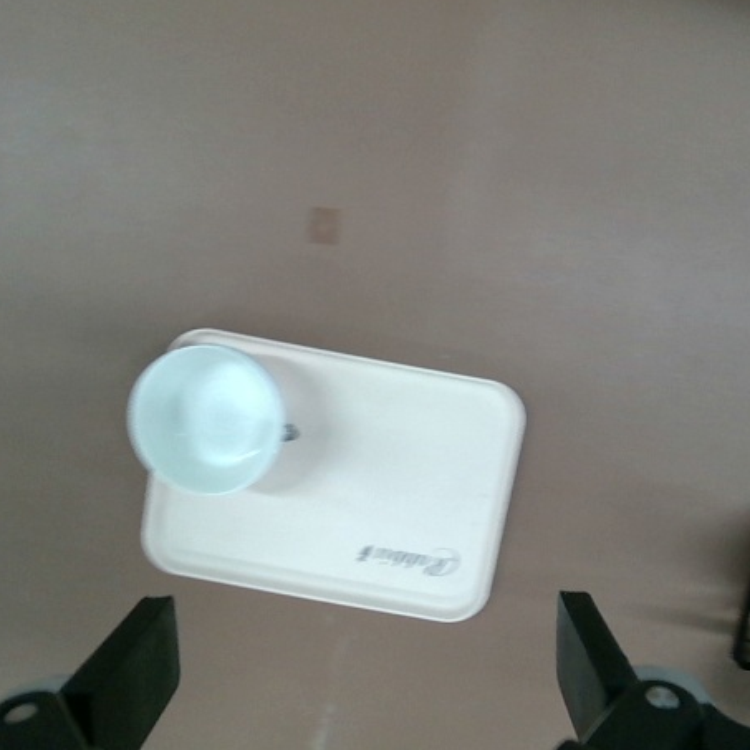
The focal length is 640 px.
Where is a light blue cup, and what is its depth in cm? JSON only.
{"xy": [204, 413], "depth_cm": 53.9}
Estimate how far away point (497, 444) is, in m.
0.55
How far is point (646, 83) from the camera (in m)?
0.52
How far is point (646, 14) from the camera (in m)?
0.51
